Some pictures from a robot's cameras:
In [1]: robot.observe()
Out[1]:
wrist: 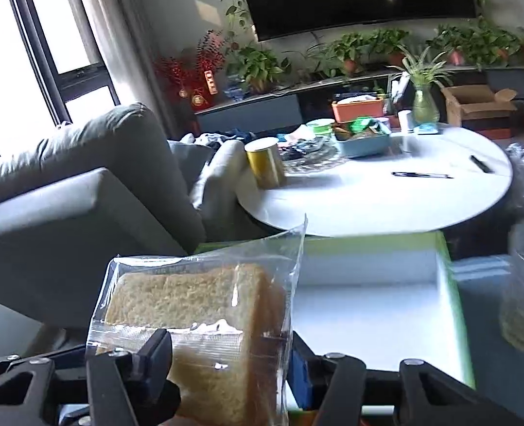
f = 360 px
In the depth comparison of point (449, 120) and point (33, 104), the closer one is point (33, 104).
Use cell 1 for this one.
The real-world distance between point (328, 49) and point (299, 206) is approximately 175 cm.
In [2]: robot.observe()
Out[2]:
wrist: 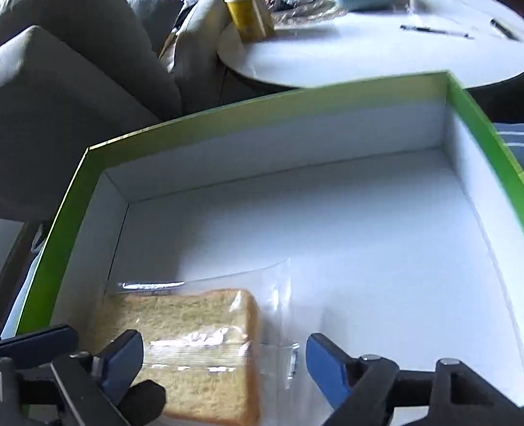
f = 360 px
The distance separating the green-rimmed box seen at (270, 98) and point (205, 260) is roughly 12 cm.
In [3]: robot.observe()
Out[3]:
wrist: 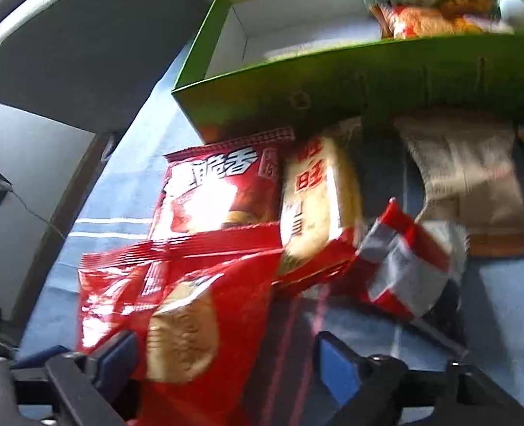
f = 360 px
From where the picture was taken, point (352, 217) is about 16 cm away.
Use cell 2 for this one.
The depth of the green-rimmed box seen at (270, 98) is 23 cm.
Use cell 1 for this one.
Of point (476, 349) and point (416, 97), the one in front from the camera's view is point (476, 349).
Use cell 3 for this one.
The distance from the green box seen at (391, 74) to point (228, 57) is 16 cm.
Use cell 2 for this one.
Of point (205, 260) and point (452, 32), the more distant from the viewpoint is point (452, 32).
